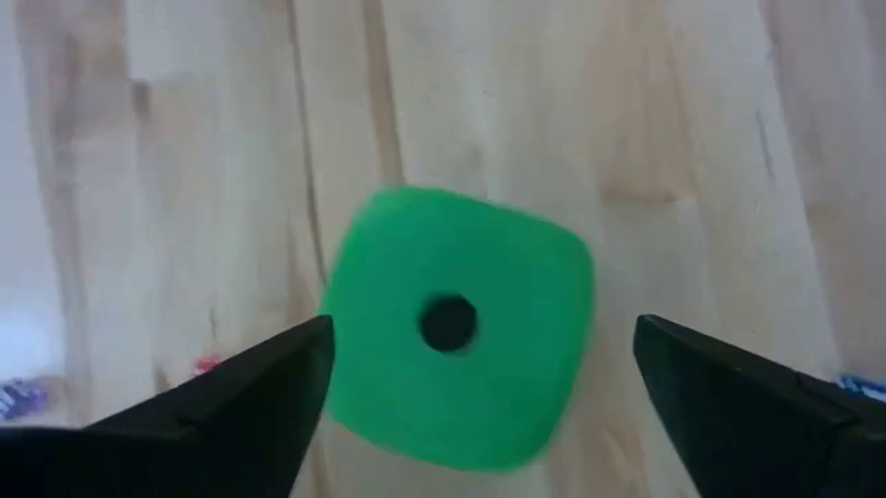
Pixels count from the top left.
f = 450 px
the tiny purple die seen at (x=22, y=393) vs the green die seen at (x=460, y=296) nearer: The green die
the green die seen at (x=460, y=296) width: 76 mm
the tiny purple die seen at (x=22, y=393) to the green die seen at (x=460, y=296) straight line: 220 mm
